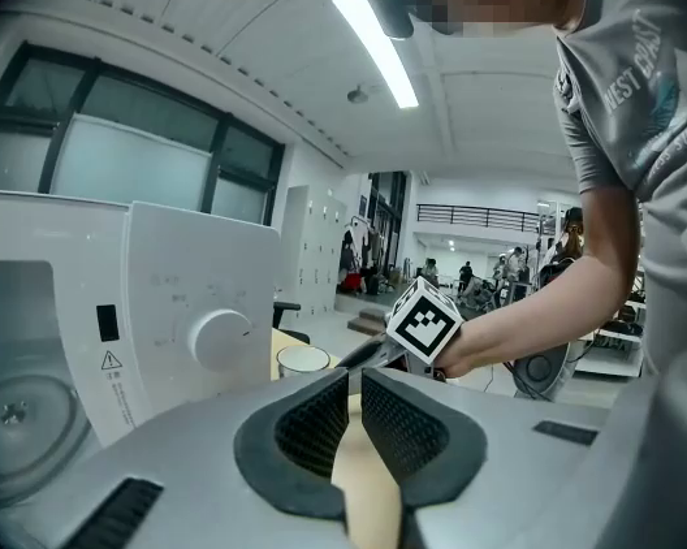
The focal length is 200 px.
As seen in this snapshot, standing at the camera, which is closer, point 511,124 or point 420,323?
point 420,323

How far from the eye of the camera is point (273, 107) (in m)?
2.004

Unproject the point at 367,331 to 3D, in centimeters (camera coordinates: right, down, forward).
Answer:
(33.0, 79.1, 267.6)

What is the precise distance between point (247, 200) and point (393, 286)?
3.758 metres

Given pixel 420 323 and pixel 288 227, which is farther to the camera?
pixel 288 227

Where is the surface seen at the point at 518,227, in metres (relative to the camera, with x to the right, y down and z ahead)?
(4.107, -1.136, 3.608)

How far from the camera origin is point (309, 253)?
8.450 feet

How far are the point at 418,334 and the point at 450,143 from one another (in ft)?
10.035

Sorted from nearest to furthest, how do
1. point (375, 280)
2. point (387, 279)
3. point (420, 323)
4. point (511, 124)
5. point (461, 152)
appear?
point (420, 323) < point (511, 124) < point (461, 152) < point (375, 280) < point (387, 279)

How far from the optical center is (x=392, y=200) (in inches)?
179.07

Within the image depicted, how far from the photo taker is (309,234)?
251.9cm

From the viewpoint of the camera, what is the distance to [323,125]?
255.4 centimetres

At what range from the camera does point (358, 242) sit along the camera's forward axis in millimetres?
3823

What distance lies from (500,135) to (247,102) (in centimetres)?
325.3

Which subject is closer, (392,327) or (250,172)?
(392,327)

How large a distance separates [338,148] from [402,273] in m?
3.184

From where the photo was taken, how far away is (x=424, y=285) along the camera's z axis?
0.214 meters

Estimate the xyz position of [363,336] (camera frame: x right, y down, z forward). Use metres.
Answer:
(0.266, 0.837, 2.590)

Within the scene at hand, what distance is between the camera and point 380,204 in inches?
178.27

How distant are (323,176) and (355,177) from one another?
1.115 meters

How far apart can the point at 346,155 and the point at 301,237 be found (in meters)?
2.146

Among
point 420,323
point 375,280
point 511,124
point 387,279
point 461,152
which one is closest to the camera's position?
point 420,323

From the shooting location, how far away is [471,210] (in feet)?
13.338
